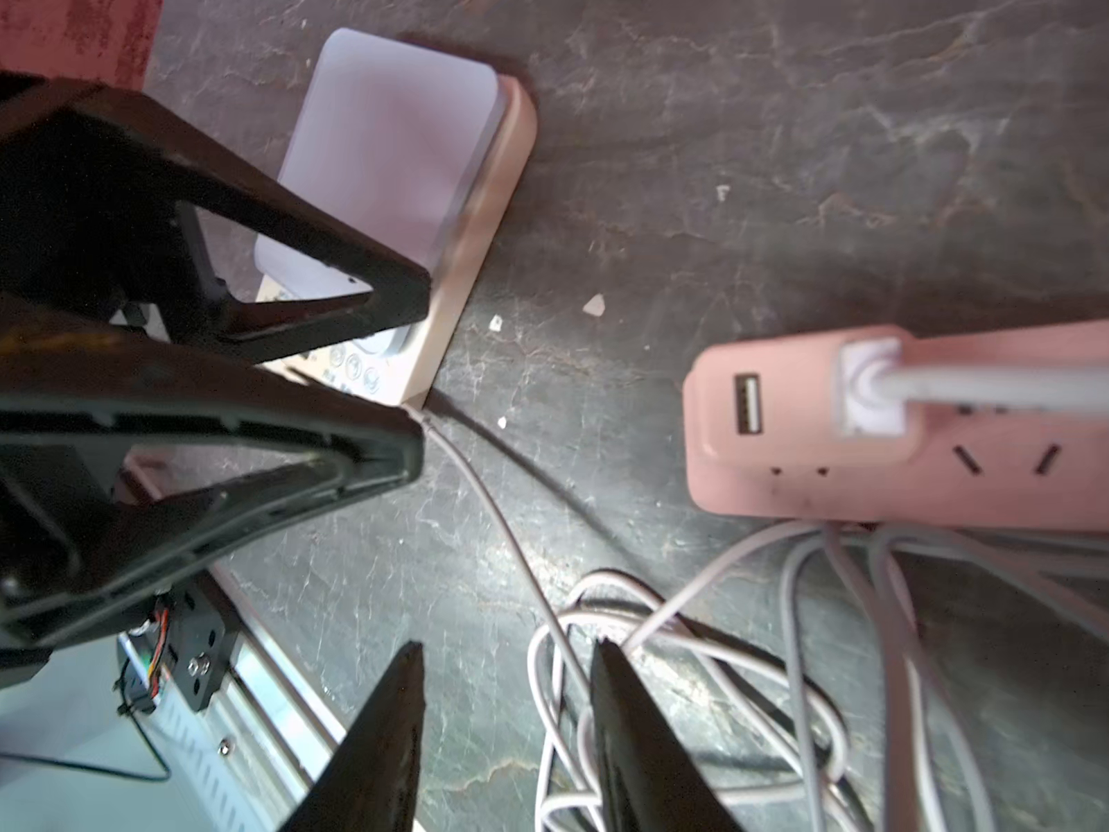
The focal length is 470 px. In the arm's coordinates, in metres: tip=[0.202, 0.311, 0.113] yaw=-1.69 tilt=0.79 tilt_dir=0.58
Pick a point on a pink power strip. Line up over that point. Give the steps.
Pink power strip: at (1014, 469)
Going straight down, the gripper lands at: (644, 577)
Error right in the image ≈ 0.095 m
Error up in the image ≈ 0.039 m
Image right, in the arm's axes = (cos(yaw), sin(yaw)) = (cos(-1.69), sin(-1.69)) = (-0.119, -0.993)
Image up, in the arm's axes = (-sin(yaw), cos(yaw)) = (0.993, -0.119)
Move = error right × image right + error up × image up = 0.095 × (-0.119, -0.993) + 0.039 × (0.993, -0.119) = (0.027, -0.099) m
Goal = tip + move = (0.202, 0.311) + (0.027, -0.099) = (0.229, 0.212) m
Length of the move = √(0.027² + (-0.099)²) = 0.103 m
Lined up before the move (within 0.02 m)? 0.103 ≥ 0.02, so no
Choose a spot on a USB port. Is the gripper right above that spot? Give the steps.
USB port: at (746, 383)
Going straight down, the gripper lands at: (644, 577)
Error right in the image ≈ 0.044 m
Error up in the image ≈ 0.056 m
Image right, in the arm's axes = (cos(yaw), sin(yaw)) = (cos(-1.69), sin(-1.69)) = (-0.119, -0.993)
Image up, in the arm's axes = (-sin(yaw), cos(yaw)) = (0.993, -0.119)
Move = error right × image right + error up × image up = 0.044 × (-0.119, -0.993) + 0.056 × (0.993, -0.119) = (0.050, -0.050) m
Goal = tip + move = (0.202, 0.311) + (0.050, -0.050) = (0.252, 0.261) m
Length of the move = √(0.050² + (-0.050)²) = 0.071 m
Lined up (within 0.02 m)? 0.071 ≥ 0.02, so no
